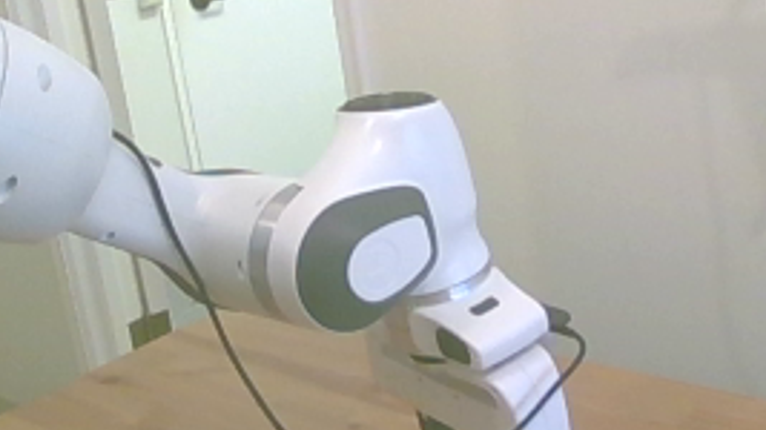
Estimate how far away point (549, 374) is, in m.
0.75
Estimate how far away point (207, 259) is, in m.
0.74
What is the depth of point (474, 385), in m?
0.78
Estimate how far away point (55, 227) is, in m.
0.56
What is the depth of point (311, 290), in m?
0.68
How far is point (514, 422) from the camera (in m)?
0.74
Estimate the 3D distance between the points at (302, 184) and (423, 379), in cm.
20.6
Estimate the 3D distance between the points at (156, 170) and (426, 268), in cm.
18.3
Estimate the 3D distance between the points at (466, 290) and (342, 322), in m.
0.11
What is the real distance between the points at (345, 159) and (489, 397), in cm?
19.5
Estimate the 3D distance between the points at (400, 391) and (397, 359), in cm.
3.1
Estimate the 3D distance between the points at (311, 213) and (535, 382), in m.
0.19
